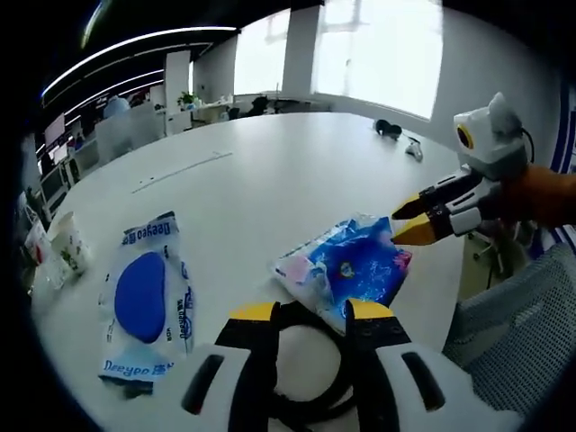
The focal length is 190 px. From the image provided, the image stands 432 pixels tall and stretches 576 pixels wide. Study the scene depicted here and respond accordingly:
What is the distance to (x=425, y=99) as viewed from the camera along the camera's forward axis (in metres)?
1.44

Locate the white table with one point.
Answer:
(270, 180)

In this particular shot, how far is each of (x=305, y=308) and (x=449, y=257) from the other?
229 mm

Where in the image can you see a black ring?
[306, 396]

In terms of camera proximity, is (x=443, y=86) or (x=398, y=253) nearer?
(x=398, y=253)

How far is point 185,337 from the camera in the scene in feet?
0.39

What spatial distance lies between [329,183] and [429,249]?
0.22 meters

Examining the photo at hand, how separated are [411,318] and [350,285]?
3.15 inches

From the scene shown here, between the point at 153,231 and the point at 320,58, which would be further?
the point at 320,58

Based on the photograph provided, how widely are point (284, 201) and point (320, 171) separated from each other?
143 mm

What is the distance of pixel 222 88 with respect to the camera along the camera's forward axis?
3.59 m

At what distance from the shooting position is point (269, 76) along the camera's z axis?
8.801 ft

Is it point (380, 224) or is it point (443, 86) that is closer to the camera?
point (380, 224)

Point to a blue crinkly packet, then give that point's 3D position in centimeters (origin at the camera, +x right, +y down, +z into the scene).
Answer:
(349, 267), at (4.2, 4.4, 17.5)

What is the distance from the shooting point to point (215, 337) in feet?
0.43

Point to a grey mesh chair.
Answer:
(522, 332)

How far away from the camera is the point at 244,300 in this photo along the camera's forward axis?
6.50 inches

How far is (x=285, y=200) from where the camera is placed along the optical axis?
303 mm

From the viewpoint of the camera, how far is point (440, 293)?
0.18 meters

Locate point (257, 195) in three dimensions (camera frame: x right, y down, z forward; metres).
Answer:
(-0.080, -0.043, 0.309)

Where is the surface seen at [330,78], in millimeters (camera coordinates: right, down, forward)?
(342, -1987, 2087)

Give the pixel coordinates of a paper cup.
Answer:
(71, 252)
